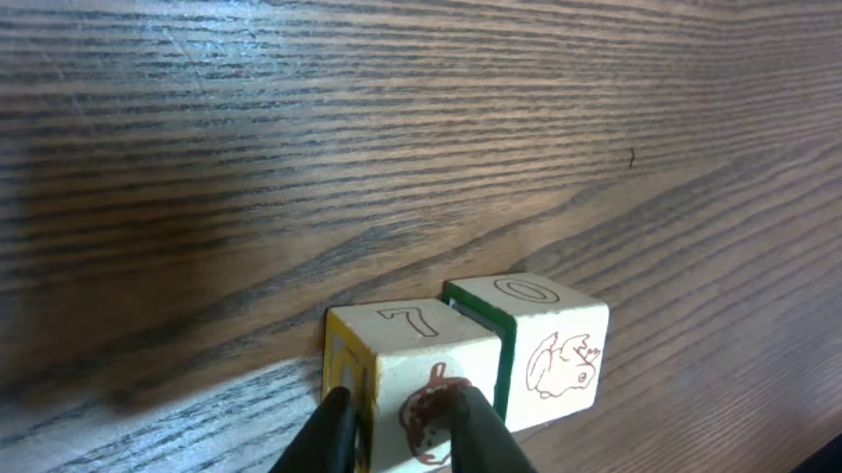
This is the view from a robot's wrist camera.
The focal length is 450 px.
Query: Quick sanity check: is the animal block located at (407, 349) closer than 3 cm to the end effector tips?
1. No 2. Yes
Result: 2
